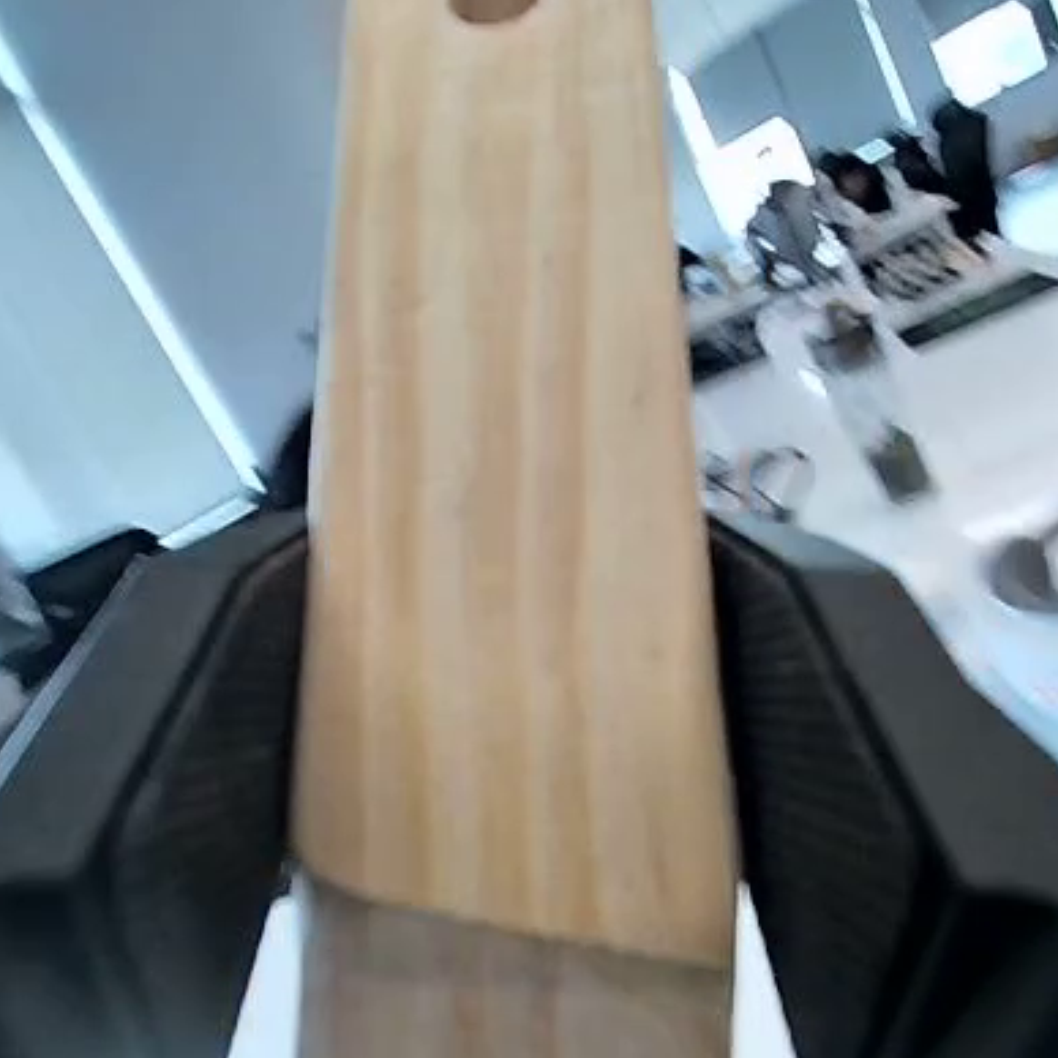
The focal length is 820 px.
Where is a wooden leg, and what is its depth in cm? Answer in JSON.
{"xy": [437, 1021], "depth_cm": 7.2}
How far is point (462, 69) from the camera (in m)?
0.090
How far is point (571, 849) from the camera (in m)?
0.073
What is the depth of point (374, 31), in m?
0.093
